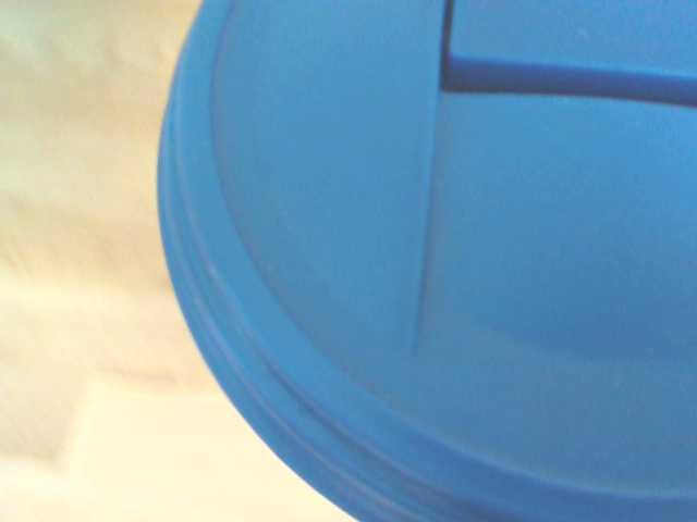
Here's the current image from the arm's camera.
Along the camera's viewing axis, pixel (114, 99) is 0.420 metres out.
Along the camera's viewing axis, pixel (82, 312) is 0.362 metres out.
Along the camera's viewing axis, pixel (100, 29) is 0.442 metres out.
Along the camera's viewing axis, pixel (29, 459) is 0.330 metres out.
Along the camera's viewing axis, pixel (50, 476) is 0.327 metres out.
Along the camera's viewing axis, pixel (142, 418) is 0.341 metres out.
